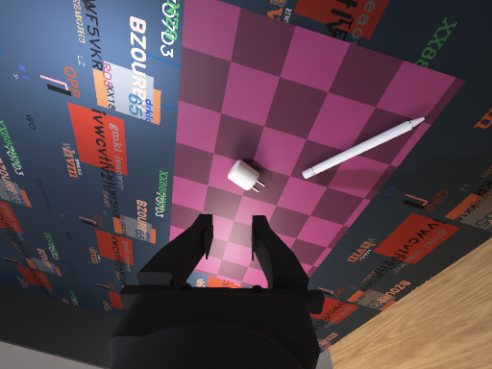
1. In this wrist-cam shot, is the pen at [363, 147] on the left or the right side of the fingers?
right
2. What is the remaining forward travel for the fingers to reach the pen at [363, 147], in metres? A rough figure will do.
0.09m
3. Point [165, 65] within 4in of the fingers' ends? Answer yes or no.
no
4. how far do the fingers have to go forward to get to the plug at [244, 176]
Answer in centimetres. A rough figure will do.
10cm
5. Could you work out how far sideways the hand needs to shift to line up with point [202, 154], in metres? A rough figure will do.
0.05m left
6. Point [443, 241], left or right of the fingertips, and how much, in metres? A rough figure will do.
0.32m right
